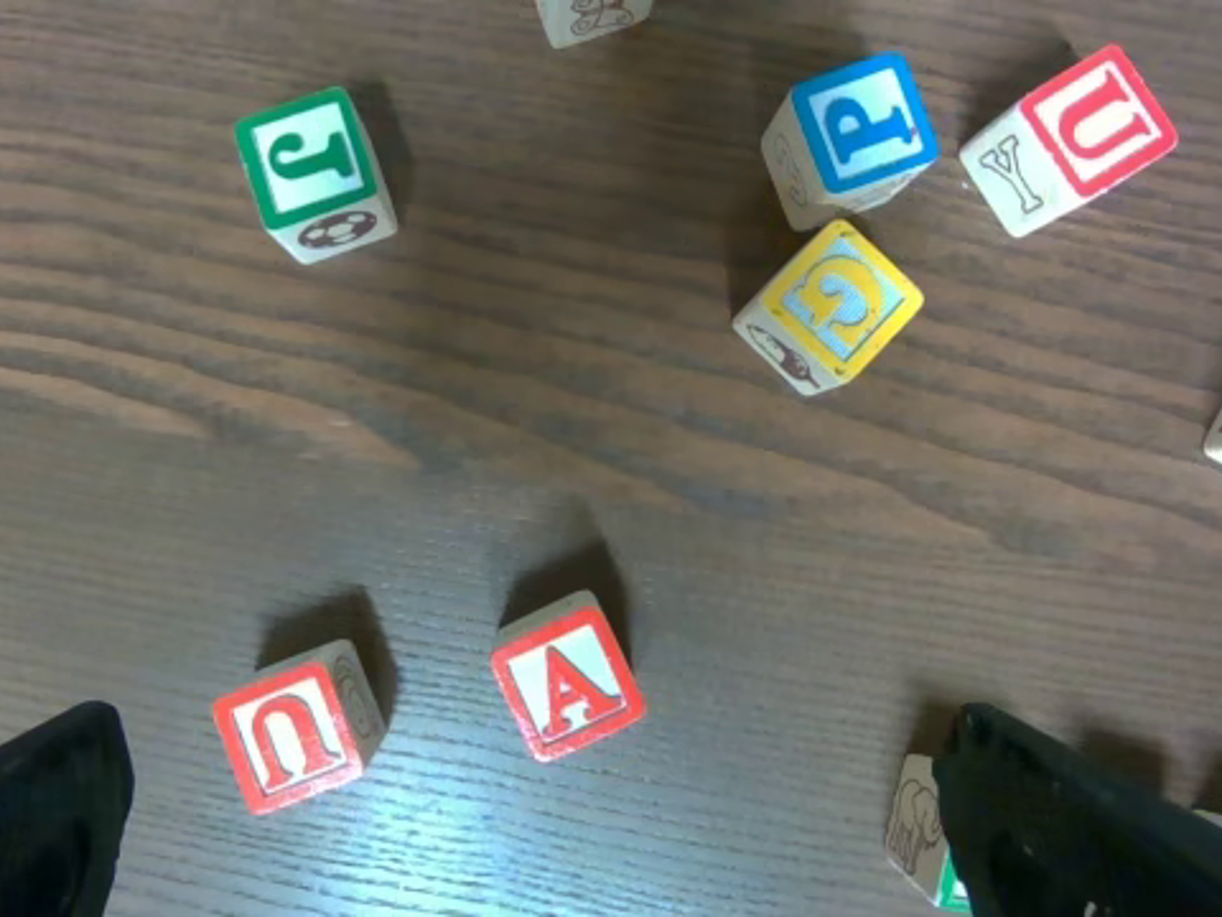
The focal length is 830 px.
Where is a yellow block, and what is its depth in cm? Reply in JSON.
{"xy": [826, 301], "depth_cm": 20.1}
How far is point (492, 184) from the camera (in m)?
0.23
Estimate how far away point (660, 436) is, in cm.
23.1
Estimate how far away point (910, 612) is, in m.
0.23
